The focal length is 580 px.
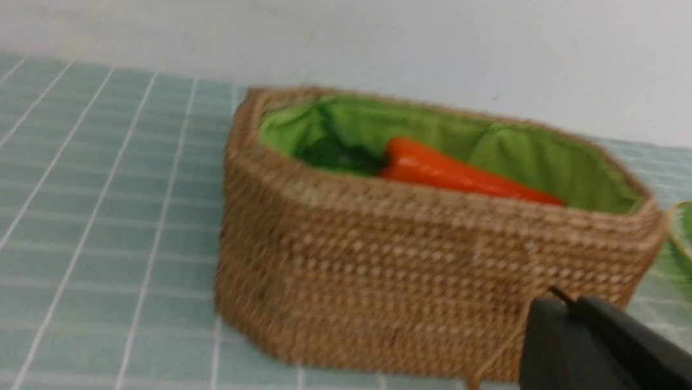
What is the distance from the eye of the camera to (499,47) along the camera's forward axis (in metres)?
0.76

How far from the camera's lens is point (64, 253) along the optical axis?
38.0 cm

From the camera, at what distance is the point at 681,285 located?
52.7 centimetres

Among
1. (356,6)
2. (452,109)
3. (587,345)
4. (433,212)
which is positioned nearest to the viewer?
(587,345)

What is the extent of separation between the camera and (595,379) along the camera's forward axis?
89 millimetres

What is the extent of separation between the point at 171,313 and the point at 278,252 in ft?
0.30

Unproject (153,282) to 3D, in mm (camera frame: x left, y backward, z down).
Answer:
(123, -375, 56)

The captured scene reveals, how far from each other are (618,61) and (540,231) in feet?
1.95

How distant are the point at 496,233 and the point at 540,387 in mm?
203

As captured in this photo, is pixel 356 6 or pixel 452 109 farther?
pixel 356 6

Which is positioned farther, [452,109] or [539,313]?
[452,109]

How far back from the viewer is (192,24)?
68.9cm

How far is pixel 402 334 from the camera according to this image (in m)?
0.33

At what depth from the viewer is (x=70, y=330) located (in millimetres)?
326

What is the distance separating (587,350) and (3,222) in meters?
0.40

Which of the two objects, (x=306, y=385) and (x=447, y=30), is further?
(x=447, y=30)

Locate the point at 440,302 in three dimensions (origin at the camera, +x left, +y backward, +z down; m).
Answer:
(-0.051, -0.316, 0.058)

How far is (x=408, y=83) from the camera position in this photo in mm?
770

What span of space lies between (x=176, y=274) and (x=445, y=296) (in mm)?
180

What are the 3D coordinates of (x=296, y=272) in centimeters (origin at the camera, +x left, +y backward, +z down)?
(2.6, -30.6, 4.1)

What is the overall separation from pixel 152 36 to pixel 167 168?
10.21 inches

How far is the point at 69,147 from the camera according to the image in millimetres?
493

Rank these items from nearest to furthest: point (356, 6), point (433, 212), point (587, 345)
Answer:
point (587, 345), point (433, 212), point (356, 6)
